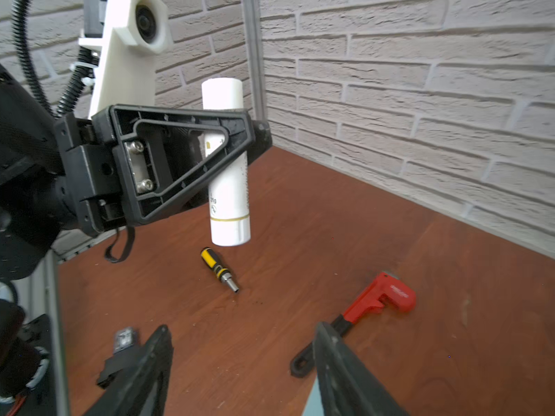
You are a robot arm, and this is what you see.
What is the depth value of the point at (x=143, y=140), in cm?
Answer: The z-distance from the camera to the point at (x=143, y=140) is 12.3 centimetres.
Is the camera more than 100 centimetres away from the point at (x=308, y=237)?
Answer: No
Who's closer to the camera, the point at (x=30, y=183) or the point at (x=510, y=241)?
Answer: Between the point at (x=30, y=183) and the point at (x=510, y=241), the lens is nearest to the point at (x=30, y=183).
